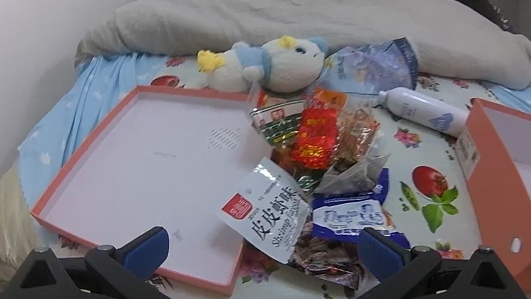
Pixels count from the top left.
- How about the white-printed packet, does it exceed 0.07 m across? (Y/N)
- Y
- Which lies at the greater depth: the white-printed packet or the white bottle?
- The white bottle
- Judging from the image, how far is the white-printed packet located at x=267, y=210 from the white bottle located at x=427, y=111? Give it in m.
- About 0.372 m
